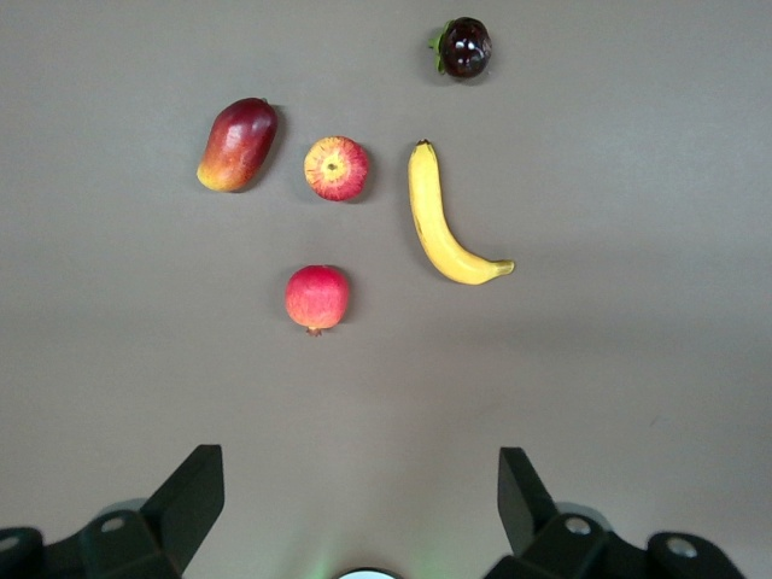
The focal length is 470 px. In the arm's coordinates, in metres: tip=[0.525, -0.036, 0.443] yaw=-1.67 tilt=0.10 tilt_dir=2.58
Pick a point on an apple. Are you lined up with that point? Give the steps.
Apple: at (335, 165)
Spot straight below the gripper: (397, 281)
Offset right in the image ≈ -0.064 m
Offset up in the image ≈ 0.141 m
Image right, in the arm's axes = (cos(yaw), sin(yaw)) = (cos(-1.67), sin(-1.67)) = (-0.099, -0.995)
Image up, in the arm's axes = (-sin(yaw), cos(yaw)) = (0.995, -0.099)
Move = offset right × image right + offset up × image up = -0.064 × (-0.099, -0.995) + 0.141 × (0.995, -0.099) = (0.147, 0.050) m
New position = tip + move = (0.525, -0.036) + (0.147, 0.050) = (0.672, 0.014) m
Distance to move = √(0.147² + 0.050²) = 0.155 m
Lined up (within 0.02 m)? 0.155 ≥ 0.02, so no
